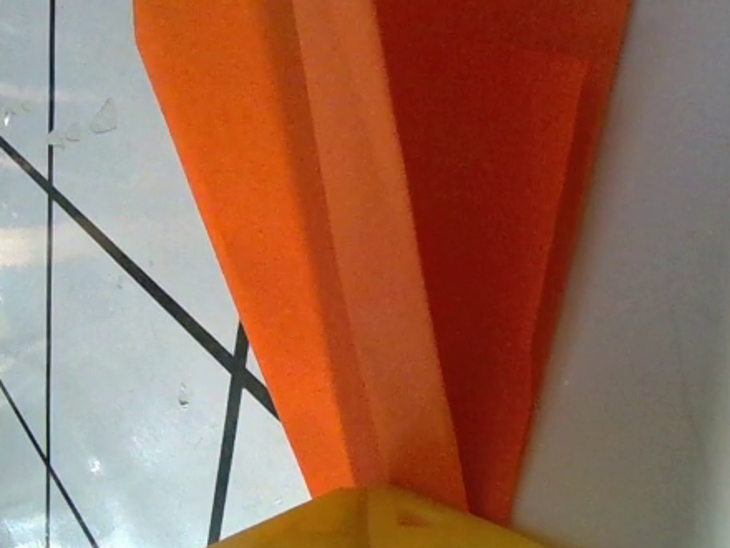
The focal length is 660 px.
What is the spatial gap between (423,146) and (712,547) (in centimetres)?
5.1

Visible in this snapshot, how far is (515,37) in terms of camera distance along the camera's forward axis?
0.224 ft

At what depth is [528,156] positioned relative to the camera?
0.069m

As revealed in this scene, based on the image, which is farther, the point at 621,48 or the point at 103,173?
the point at 103,173

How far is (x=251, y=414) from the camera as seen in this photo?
120 millimetres

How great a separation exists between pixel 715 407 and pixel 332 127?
0.182 ft

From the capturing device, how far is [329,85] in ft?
0.285

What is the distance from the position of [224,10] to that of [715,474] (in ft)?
0.301

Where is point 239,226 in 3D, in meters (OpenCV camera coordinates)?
(-0.021, -0.008, 0.108)

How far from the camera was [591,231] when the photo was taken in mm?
67

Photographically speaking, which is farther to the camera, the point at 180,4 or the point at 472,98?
the point at 180,4

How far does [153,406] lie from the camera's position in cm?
15.1

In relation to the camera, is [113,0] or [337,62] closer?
[337,62]

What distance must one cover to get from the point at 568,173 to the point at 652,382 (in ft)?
0.073

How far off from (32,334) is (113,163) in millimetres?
95

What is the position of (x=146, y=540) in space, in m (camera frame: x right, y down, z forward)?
(-0.056, 0.068, 0.166)

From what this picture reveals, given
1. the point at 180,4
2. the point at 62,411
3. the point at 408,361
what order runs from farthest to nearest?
the point at 62,411 → the point at 180,4 → the point at 408,361

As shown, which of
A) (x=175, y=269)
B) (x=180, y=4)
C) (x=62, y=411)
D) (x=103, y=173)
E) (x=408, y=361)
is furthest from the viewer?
(x=62, y=411)

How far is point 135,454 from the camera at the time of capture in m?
0.164

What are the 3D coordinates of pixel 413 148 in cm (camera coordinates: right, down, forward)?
(0.6, -1.5, 7.9)

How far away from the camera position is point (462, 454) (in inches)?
3.19

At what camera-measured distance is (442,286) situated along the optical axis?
0.260ft

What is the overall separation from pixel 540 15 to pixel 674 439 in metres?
0.044
